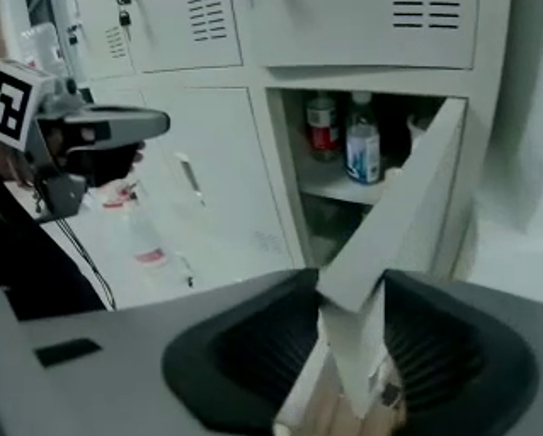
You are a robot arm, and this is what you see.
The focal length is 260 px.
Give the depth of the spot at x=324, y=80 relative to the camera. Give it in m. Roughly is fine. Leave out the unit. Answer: 0.27
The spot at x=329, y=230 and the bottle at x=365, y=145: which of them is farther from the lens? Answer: spot at x=329, y=230
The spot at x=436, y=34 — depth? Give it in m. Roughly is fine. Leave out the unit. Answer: 0.17
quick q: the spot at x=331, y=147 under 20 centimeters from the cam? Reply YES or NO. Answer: NO
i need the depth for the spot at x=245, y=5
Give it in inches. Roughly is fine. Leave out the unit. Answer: 10
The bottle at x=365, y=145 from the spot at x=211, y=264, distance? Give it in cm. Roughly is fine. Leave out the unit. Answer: 67
